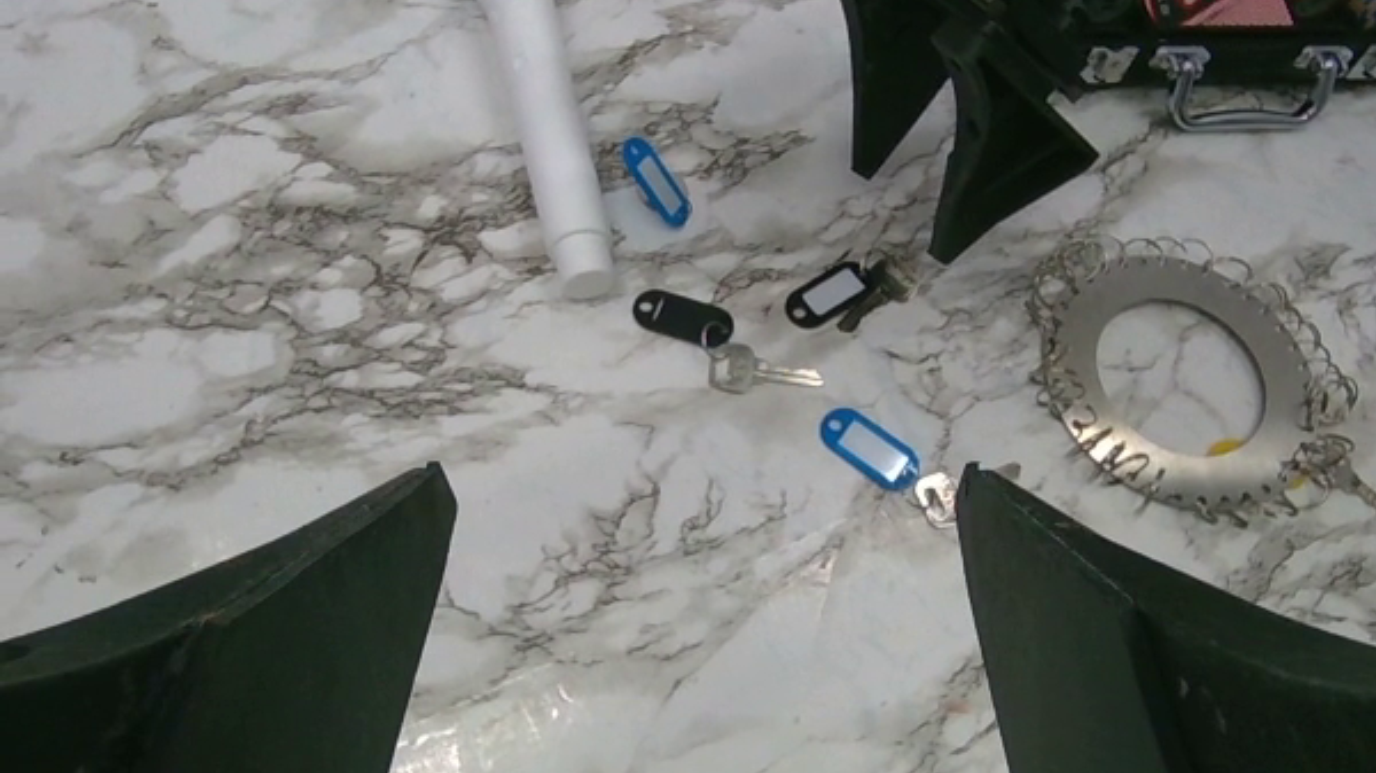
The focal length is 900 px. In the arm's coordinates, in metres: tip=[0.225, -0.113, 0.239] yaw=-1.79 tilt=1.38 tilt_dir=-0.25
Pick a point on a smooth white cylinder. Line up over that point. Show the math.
Smooth white cylinder: at (533, 72)
Going straight down, the gripper lands at: (657, 710)
Offset right in the image ≈ -0.074 m
Offset up in the image ≈ 0.292 m
Image right, in the arm's axes = (cos(yaw), sin(yaw)) = (cos(-1.79), sin(-1.79)) = (-0.217, -0.976)
Image up, in the arm's axes = (-sin(yaw), cos(yaw)) = (0.976, -0.217)
Move = offset right × image right + offset up × image up = -0.074 × (-0.217, -0.976) + 0.292 × (0.976, -0.217) = (0.301, 0.009) m
Target = tip + move = (0.225, -0.113) + (0.301, 0.009) = (0.526, -0.104) m
Distance to move = √(0.301² + 0.009²) = 0.301 m
Lined up before the move (within 0.02 m)? 0.301 ≥ 0.02, so no
